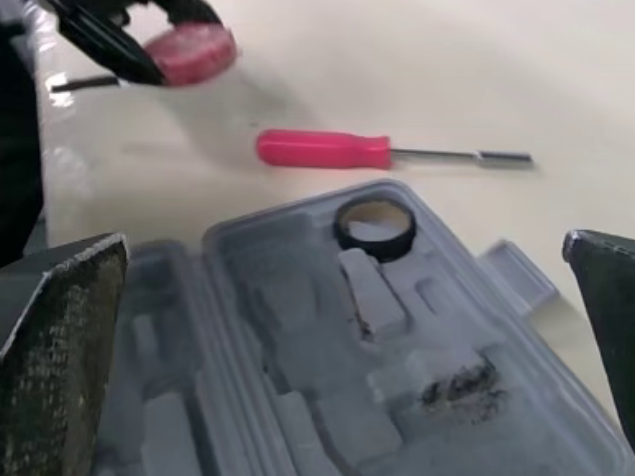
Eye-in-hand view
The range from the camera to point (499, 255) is 0.306 metres.
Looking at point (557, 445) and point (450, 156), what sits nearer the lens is point (557, 445).
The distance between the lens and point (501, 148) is 0.412 metres.
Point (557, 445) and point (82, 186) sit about 0.316 metres from each other.
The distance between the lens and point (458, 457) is 0.251 metres.
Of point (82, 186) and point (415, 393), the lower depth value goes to point (415, 393).
